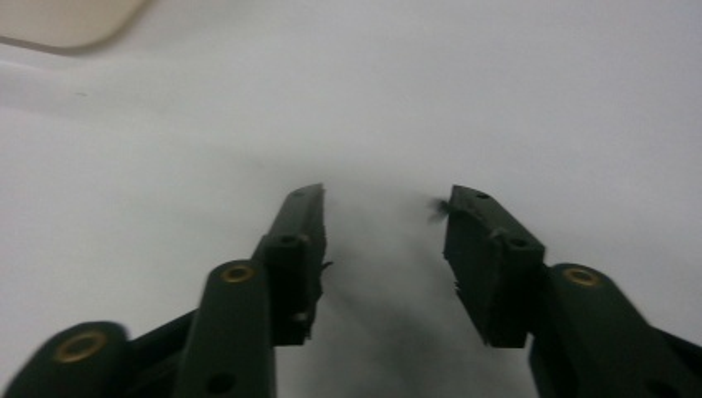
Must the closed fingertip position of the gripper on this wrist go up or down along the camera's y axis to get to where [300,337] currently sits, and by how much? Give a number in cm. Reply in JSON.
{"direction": "down", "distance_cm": 2.4}

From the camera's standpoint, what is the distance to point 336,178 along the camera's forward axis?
0.447ft

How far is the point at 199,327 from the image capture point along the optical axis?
0.057 meters

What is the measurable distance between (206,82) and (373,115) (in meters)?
0.075

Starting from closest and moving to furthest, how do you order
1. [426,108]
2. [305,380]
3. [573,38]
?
1. [305,380]
2. [426,108]
3. [573,38]

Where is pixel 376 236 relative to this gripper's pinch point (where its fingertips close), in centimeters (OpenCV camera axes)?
(0.0, 0.7, 1.4)

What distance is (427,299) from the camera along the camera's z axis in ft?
0.382

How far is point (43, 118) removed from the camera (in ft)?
0.475

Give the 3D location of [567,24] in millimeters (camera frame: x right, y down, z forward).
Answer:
(110, -89, 182)

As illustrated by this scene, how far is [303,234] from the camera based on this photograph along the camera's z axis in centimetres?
7.7

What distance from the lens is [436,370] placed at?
0.107 metres

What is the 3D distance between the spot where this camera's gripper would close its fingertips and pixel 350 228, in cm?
1.8

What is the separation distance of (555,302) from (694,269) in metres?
0.102

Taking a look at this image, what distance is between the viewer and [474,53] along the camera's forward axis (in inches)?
6.71

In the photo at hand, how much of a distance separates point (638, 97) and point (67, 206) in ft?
0.780

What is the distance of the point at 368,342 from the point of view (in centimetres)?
11.0

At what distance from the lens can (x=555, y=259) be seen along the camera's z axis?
0.124 meters

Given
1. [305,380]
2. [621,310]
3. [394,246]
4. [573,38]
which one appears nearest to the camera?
[621,310]

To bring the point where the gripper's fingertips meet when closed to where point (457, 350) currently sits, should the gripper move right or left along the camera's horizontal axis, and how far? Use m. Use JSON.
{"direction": "right", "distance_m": 0.024}

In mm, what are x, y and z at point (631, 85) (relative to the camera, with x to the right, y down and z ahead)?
(129, -52, 164)

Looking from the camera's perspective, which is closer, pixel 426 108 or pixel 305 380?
pixel 305 380

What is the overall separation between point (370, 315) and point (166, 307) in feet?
0.208

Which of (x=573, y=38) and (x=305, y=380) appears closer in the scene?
(x=305, y=380)

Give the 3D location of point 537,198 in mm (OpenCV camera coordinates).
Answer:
(70, 0, 134)

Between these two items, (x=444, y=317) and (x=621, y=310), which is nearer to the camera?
(x=621, y=310)

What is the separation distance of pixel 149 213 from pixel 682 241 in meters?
0.190

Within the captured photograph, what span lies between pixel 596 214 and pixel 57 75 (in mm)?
229
